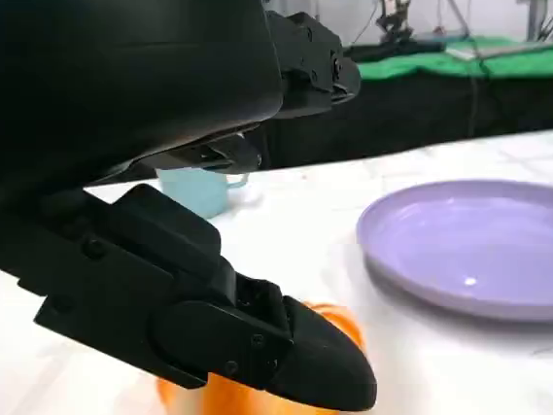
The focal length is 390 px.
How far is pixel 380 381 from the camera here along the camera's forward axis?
20.8 cm

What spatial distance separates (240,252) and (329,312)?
0.642ft

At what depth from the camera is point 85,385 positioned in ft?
0.785

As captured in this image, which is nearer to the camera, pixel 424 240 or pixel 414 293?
pixel 414 293

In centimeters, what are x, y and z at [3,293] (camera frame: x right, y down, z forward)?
(-25.8, 8.2, 36.6)

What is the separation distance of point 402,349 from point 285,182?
1.234ft

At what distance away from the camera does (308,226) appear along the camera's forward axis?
0.414 m

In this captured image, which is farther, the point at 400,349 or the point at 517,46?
the point at 517,46

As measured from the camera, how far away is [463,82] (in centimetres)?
84.5

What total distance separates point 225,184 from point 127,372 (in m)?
0.272

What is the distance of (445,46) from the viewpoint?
1.220 meters

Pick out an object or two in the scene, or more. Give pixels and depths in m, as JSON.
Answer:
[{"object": "bread", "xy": [236, 413], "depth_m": 0.162}, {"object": "plate", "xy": [393, 253], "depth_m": 0.324}]

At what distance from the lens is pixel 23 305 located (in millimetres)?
341

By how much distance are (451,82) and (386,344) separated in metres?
0.784

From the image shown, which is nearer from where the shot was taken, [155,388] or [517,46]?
[155,388]

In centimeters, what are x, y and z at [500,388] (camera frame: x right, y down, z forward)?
(11.5, 9.4, 19.0)

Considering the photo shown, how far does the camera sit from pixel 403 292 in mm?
282

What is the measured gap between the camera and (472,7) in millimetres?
1998
